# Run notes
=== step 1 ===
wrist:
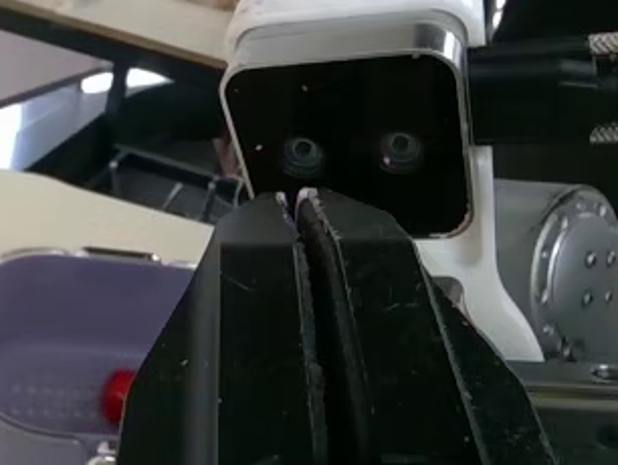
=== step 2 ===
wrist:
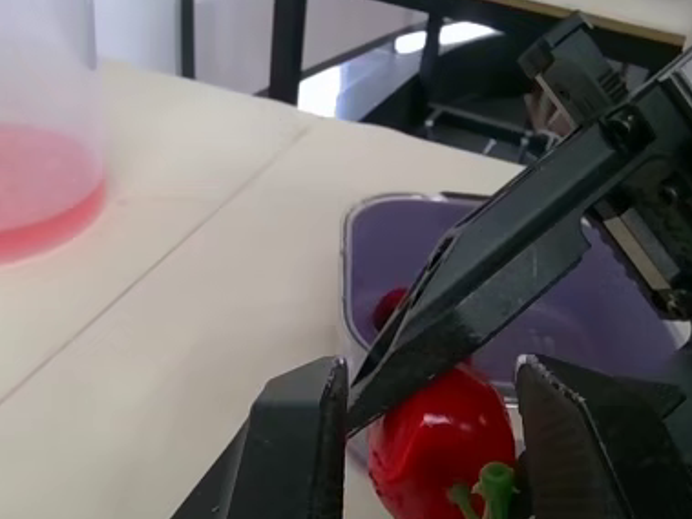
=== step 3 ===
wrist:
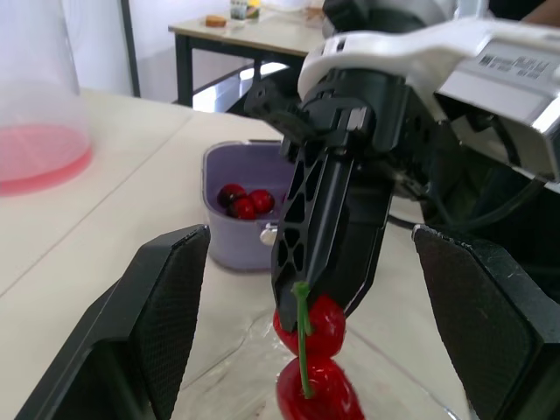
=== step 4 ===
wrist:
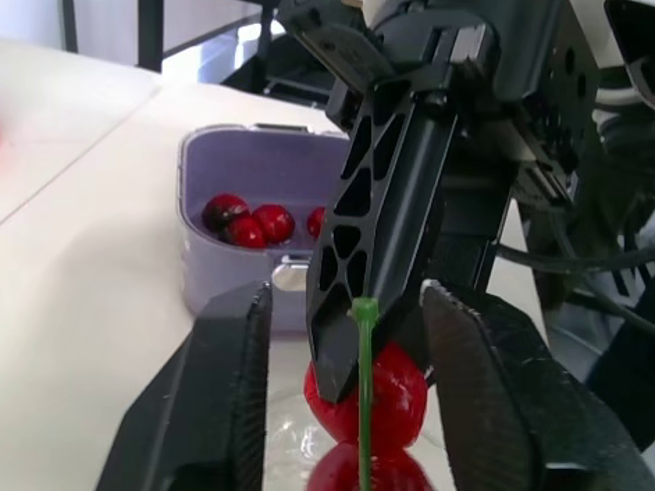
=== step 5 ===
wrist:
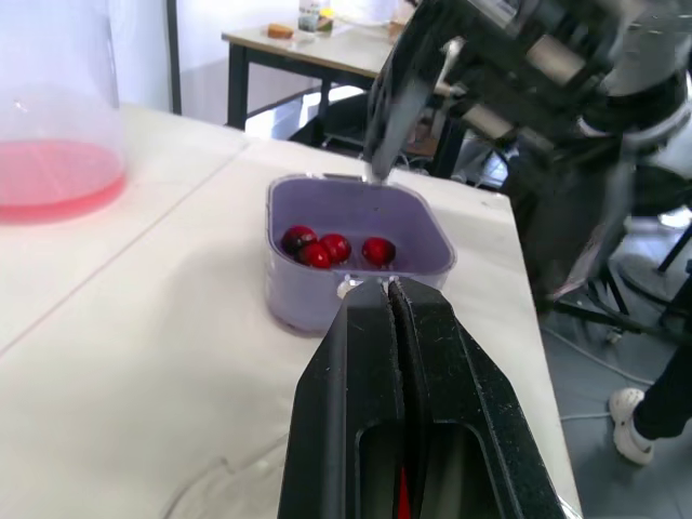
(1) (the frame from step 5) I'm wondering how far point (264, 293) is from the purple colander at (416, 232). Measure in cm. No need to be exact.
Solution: 15 cm
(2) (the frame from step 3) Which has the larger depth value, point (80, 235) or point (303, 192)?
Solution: point (80, 235)
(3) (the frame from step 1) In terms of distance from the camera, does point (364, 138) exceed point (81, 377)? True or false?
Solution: false
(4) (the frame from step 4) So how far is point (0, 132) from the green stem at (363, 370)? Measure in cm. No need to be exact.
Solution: 50 cm
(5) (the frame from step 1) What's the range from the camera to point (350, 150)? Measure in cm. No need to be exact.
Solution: 15 cm
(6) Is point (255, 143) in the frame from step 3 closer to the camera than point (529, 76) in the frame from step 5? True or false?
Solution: false
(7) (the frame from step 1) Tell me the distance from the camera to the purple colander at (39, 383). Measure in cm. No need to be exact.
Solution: 39 cm
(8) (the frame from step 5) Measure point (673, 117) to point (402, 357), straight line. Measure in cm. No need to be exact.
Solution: 27 cm
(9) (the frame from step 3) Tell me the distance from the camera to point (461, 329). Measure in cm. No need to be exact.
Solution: 7 cm
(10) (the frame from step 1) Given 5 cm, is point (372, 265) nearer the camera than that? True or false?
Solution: false
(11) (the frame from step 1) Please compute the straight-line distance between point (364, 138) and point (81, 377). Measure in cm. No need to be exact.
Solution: 30 cm
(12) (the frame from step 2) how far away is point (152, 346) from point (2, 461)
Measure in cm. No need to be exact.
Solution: 10 cm
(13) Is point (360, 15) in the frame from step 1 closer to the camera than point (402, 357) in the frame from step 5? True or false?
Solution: false
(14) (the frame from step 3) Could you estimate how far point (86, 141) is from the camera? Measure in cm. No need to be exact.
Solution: 46 cm
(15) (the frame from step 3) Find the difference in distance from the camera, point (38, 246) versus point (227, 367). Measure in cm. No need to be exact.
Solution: 9 cm
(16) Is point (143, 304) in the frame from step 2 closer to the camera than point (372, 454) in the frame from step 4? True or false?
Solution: false
